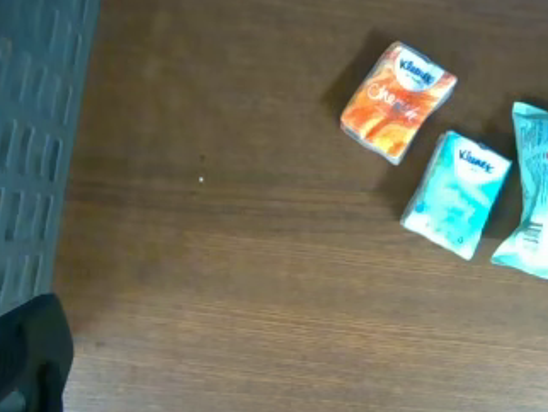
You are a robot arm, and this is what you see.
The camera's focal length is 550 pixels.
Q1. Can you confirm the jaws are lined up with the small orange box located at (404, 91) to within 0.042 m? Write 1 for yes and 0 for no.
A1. 0

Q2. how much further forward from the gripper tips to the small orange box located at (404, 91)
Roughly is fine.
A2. About 30 cm along the axis.

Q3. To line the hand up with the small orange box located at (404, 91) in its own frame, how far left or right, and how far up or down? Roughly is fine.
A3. Move 4 cm to the right and 8 cm down.

